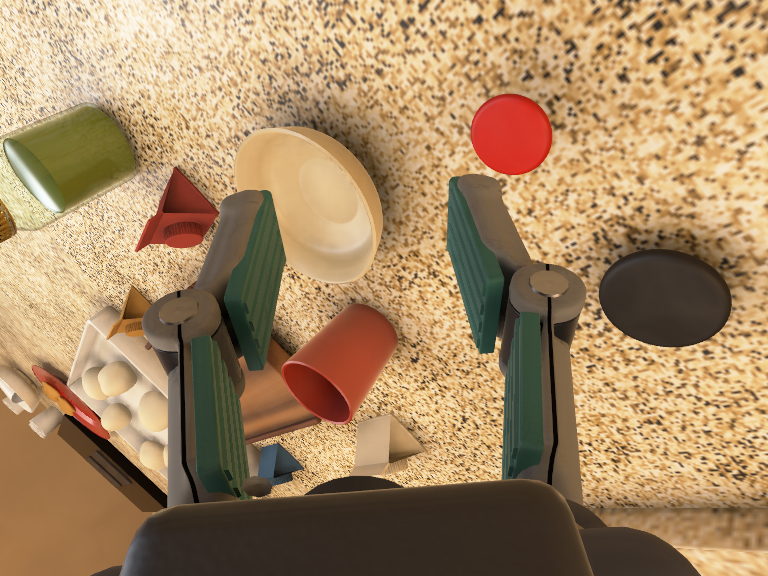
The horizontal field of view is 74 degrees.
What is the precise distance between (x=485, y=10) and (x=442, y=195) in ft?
0.329

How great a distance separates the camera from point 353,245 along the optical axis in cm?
34.6

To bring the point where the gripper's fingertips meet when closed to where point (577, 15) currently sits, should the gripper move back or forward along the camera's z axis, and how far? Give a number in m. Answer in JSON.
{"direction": "forward", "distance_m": 0.070}

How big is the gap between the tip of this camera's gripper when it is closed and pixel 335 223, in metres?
0.218

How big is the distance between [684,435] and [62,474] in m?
2.779

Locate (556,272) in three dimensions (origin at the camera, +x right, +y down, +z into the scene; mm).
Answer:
(36, -3, 104)

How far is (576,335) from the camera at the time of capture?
30.6 cm

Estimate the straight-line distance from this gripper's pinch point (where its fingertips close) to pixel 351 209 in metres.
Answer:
0.202

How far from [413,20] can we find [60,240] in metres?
0.622

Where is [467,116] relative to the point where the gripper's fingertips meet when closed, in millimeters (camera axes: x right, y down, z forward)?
(48, -76, 122)

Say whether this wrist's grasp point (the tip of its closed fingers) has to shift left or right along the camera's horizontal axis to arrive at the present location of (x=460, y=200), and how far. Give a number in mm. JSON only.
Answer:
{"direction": "right", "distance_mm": 25}

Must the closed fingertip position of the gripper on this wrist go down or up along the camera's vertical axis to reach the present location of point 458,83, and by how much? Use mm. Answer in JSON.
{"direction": "up", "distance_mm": 90}

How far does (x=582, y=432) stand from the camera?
355 millimetres

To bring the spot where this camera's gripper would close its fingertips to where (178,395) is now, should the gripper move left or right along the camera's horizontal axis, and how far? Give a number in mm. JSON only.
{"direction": "left", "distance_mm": 33}

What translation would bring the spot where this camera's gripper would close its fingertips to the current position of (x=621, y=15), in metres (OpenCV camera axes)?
(0.098, -0.095, 0.062)

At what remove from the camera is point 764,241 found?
0.219 meters

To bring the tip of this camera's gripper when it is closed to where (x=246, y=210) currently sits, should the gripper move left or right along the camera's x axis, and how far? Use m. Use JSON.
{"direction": "left", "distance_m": 0.030}

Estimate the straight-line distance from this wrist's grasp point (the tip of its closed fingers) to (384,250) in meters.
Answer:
0.215

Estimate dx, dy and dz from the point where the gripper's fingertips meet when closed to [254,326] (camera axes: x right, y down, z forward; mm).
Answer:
(-23, 20, -24)

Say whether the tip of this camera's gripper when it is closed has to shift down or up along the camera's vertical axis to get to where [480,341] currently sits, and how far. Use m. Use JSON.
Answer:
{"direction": "down", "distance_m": 0.024}
